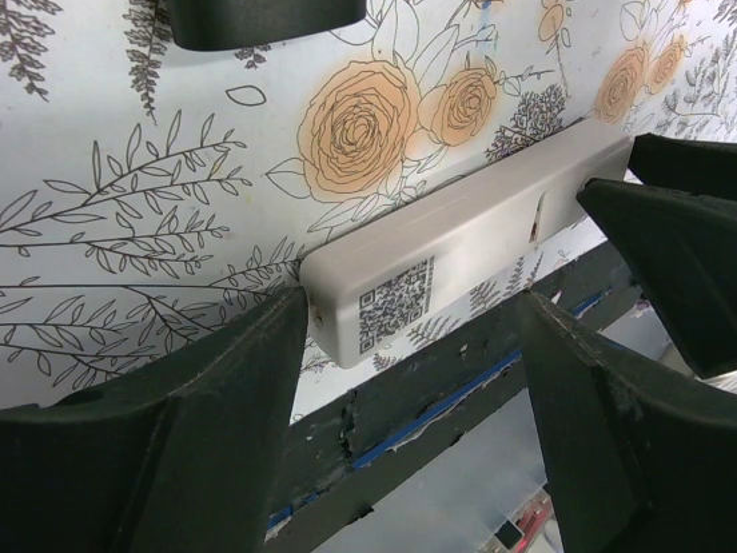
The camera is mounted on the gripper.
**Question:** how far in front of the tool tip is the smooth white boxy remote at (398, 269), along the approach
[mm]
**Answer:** 7 millimetres more.

